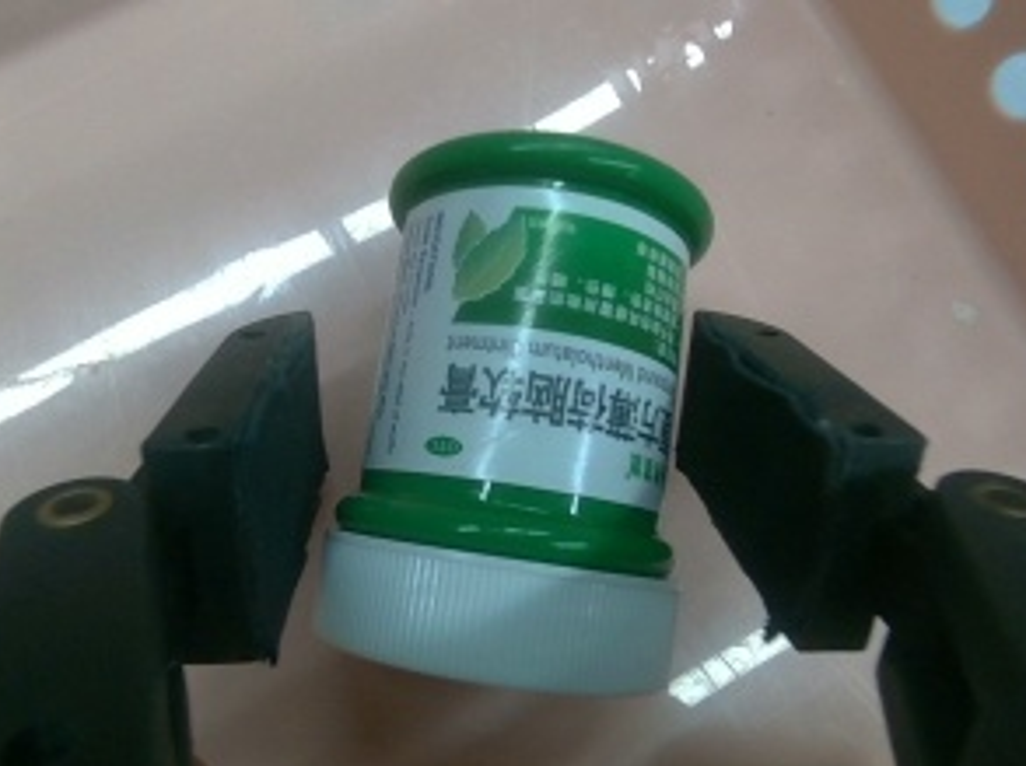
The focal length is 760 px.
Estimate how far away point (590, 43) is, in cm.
12.0
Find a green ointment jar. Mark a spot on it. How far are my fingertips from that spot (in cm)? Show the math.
Where the fingertips would meet: at (496, 387), depth ~ 10.8 cm
Green ointment jar: at (502, 557), depth ~ 7.2 cm
Ahead = object depth - fingertip depth = 7.2 - 10.8 = -3.6 cm
Right of the fingertips ~ -0.1 cm
Down from the fingertips ~ 1.8 cm
Straight-line distance = sqrt(ahead**2 + right**2 + down**2) = sqrt((-3.6)**2 + (-0.1)**2 + 1.8**2) = 4.0 cm
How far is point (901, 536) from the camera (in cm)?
6.8
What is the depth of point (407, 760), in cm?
10.7
